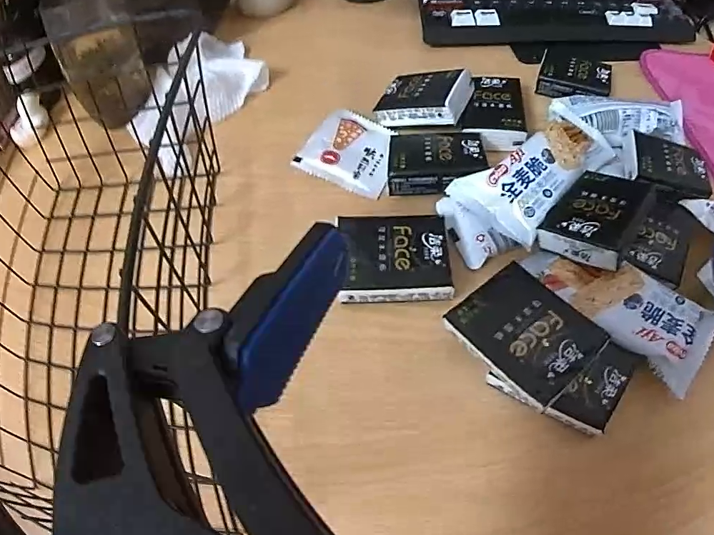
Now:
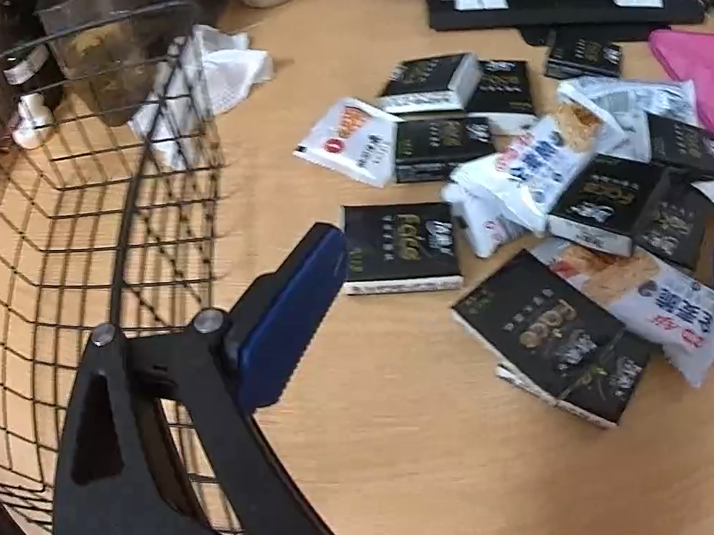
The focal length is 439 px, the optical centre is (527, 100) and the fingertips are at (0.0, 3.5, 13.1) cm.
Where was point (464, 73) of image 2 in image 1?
[457, 88]
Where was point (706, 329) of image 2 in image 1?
[690, 341]
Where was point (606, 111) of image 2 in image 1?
[595, 129]
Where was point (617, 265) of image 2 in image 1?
[604, 278]
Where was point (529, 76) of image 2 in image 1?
[521, 93]
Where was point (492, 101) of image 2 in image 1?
[485, 117]
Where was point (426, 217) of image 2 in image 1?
[419, 229]
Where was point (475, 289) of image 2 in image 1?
[466, 299]
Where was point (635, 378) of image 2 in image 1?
[620, 388]
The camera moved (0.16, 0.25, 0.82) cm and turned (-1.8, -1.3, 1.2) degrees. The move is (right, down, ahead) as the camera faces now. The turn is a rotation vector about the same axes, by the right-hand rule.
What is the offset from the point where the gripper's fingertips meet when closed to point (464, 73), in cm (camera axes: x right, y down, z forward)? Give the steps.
Same point in image 1: (457, 88)
Lens distortion: small
Without the rotation = (457, 88) rotated by (1.8, 1.3, -1.2) degrees = (467, 76)
Parallax in x = 467 - 464 = 3 px, too small to triangulate
Estimated depth ≈ 29.6 cm
Right of the camera = (x - centre x) × depth / focal length = (464 - 527) × 29.6 / 439 = -4.2 cm
Down from the camera = (y - centre y) × depth / focal length = (73 - 100) × 29.6 / 439 = -1.8 cm
From the fingertips = (right, down, depth) - fingertips = (-4.2, -1.8, 29.6) - (0.0, 3.5, 13.1) = (-4.2, -5.3, 16.5) cm
Between the fingers? no
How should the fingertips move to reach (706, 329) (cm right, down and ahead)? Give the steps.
Same point in image 1: (690, 341)
Lens distortion: too large to triangulate
Estimated depth ≈ 18.7 cm
Right of the camera ≈ 9.1 cm
Down from the camera ≈ 11.6 cm
From the fingertips = (right, down, depth) - fingertips = (9.1, 11.6, 18.7) - (0.0, 3.5, 13.1) = (9.1, 8.1, 5.6) cm
Between the fingers? no
